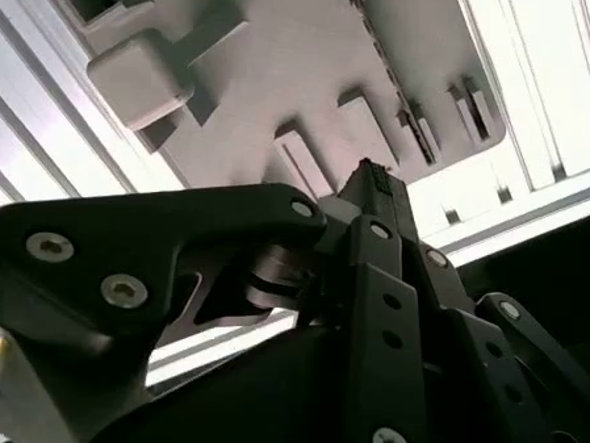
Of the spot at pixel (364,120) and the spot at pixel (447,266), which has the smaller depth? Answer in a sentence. The spot at pixel (447,266) is closer to the camera.
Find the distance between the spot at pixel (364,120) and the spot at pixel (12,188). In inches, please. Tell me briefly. Somewhere around 10.3 inches.
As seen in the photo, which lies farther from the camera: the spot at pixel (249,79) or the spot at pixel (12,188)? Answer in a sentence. The spot at pixel (12,188) is farther.
